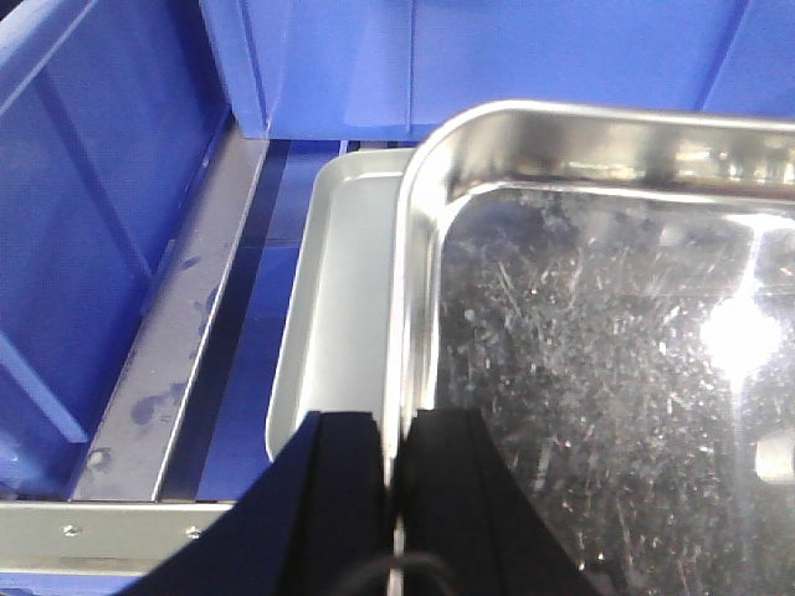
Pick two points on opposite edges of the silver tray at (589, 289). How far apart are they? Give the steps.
Physical span ≈ 14.8 cm
Edges: (589, 107), (589, 560)
Span in pixels = 560 - 107 = 453 px
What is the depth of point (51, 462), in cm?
27.1
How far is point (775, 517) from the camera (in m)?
0.188
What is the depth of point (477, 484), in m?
0.085
